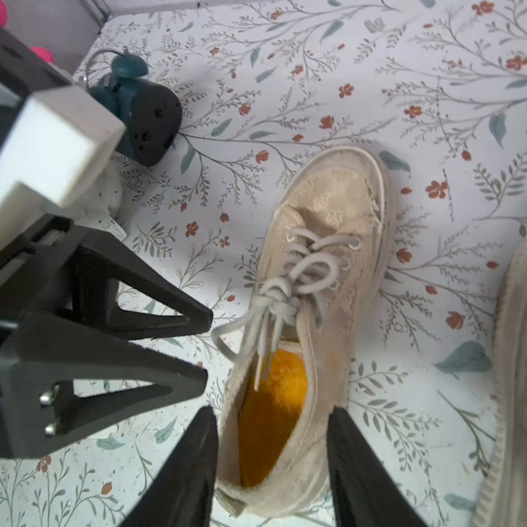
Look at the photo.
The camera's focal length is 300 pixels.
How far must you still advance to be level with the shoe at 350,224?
The forward distance from the fingertips along the gripper's pointing direction to the shoe at 350,224 is 13.1 cm.
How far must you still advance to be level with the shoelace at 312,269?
The forward distance from the fingertips along the gripper's pointing direction to the shoelace at 312,269 is 9.3 cm.
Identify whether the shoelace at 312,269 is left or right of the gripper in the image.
Aligning the TCP with the shoelace at 312,269 requires a shift to the right.
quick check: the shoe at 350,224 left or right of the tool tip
To center on the shoe at 350,224, the arm must translate right.
